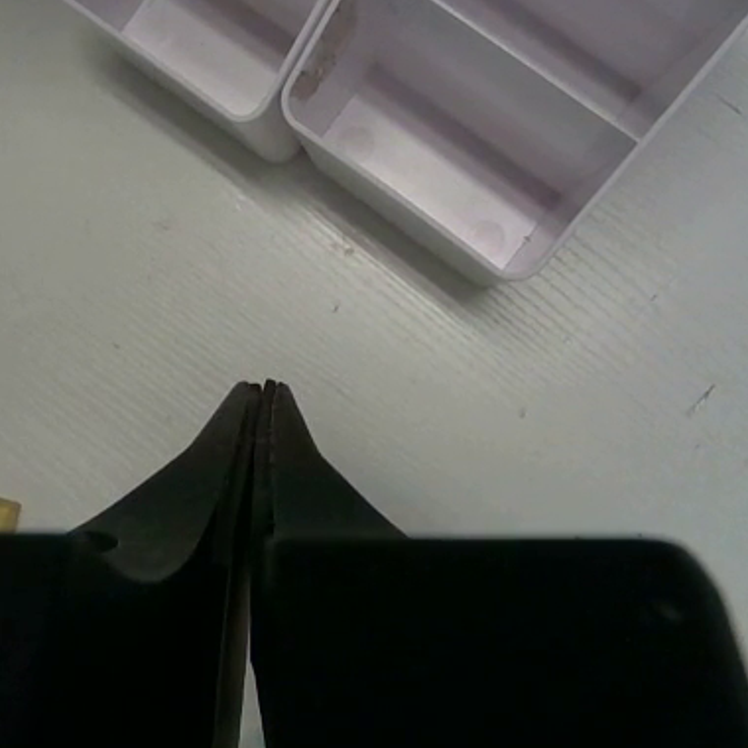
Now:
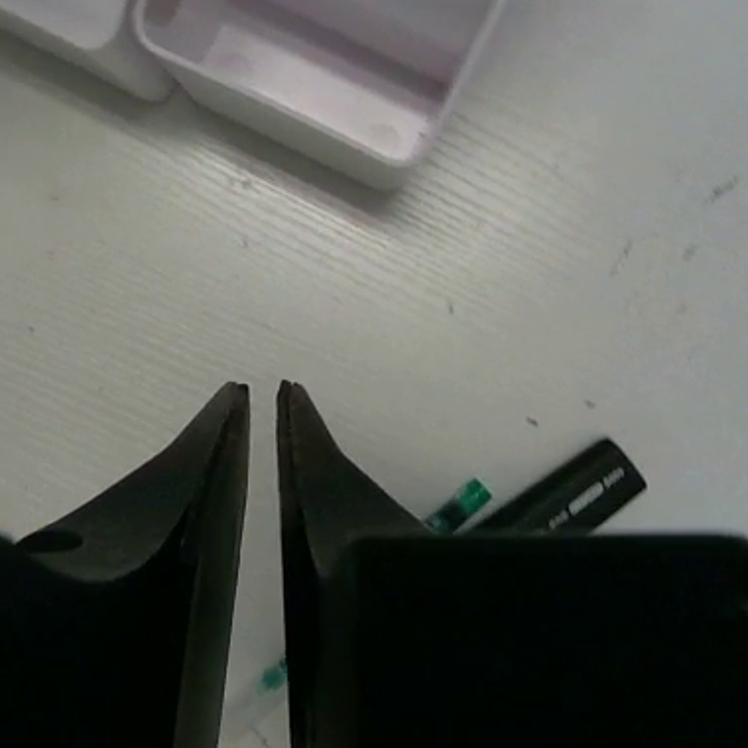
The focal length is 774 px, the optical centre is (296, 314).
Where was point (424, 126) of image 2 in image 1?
[531, 232]
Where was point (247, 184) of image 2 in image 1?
[349, 251]
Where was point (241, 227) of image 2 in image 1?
[334, 292]
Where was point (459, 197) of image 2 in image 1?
[551, 308]
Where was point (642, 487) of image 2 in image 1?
hidden
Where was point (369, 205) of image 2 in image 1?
[462, 296]
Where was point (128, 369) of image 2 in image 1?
[199, 404]
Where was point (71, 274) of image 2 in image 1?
[164, 303]
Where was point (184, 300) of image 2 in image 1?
[265, 350]
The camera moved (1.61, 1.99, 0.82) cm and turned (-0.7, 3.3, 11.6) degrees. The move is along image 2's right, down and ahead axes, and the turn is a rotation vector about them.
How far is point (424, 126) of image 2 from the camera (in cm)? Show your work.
Match in image 1: (531, 232)
Lens distortion: small
Without the rotation = (531, 232) rotated by (0.7, -3.3, -11.6) degrees = (462, 183)
Shift in y = 183 − 126 = 57 px
Pixels from centre = 183 − 314 = -131 px
Depth = (focal length × move down − pixels from centre × move ahead) ÷ shift = (774 × 1.99 − (-131) × 0.82) ÷ 57 = (1540.26 − (-107.42)) ÷ 57 = 1647.68 ÷ 57 = 28.9 cm
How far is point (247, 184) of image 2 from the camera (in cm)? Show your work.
Match in image 1: (349, 251)
Lens distortion: small
Without the rotation = (349, 251) rotated by (0.7, -3.3, -11.6) degrees = (290, 237)
Shift in y = 237 − 184 = 53 px
Pixels from centre = 237 − 314 = -77 px
Depth = (focal length × move down − pixels from centre × move ahead) ÷ shift = (774 × 1.99 − (-77) × 0.82) ÷ 53 = (1540.26 − (-63.14)) ÷ 53 = 1603.4 ÷ 53 = 30.3 cm
